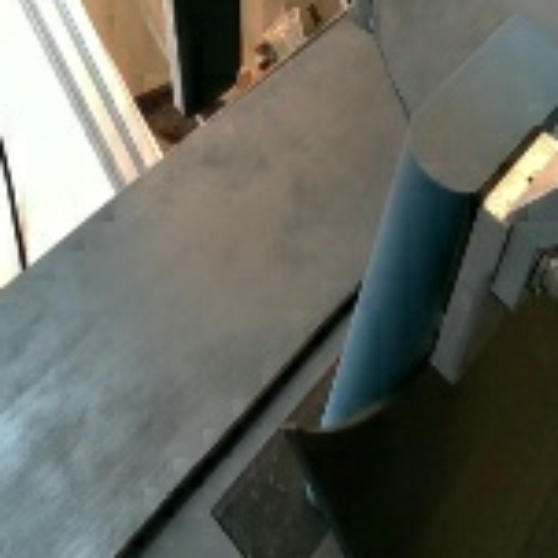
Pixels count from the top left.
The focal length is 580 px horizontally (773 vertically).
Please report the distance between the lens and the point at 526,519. 18.1 centimeters
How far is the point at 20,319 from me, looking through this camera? 42.5 centimeters
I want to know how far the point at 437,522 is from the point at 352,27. 52.5 centimeters
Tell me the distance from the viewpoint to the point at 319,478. 14.3 centimeters
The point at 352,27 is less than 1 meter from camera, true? Yes
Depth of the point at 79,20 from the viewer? 54.8 centimeters
